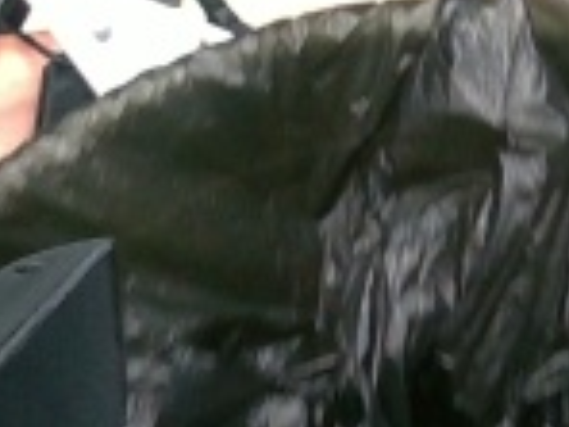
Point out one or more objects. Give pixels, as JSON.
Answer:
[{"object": "crumpled bag", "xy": [486, 394]}]

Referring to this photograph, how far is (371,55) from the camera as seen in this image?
0.188 m

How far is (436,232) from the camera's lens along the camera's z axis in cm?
19.4

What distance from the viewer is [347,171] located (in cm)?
19.7

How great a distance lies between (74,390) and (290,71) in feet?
0.362

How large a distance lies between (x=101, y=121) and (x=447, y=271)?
3.29 inches

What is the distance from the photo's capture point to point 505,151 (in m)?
0.187

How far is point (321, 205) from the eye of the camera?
7.87 inches

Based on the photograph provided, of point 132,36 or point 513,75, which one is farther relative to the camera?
point 132,36

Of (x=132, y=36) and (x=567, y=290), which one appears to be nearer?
(x=567, y=290)

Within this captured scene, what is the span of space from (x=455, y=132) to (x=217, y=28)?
127 mm

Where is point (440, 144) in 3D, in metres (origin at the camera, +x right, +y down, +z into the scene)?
(0.036, -0.016, 0.191)

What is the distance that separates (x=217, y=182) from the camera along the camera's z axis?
19.0 centimetres

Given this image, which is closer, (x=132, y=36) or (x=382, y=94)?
(x=382, y=94)

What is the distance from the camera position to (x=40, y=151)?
0.560 ft

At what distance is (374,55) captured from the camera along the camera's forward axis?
188 mm

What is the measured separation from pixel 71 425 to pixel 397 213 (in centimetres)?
12.0

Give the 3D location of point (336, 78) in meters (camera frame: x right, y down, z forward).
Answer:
(0.012, -0.030, 0.189)
